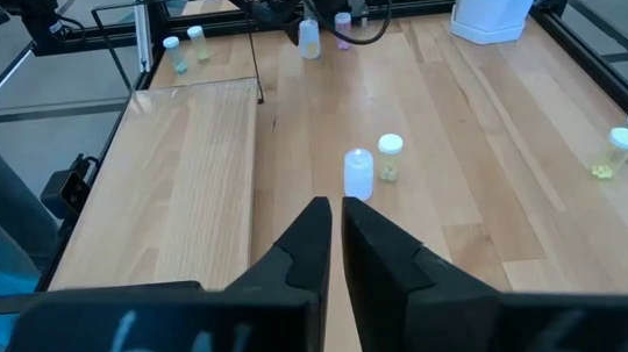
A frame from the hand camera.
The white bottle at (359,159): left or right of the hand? right
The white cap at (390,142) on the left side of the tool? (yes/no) No.
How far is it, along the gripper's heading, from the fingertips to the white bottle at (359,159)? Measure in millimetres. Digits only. 292
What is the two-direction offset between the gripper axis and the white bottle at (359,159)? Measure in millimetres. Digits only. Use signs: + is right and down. [58, 97]
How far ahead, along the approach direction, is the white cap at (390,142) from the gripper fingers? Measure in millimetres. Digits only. 313
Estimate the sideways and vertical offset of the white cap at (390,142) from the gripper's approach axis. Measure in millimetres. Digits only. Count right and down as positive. [96, 84]
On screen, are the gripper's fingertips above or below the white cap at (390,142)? Below.
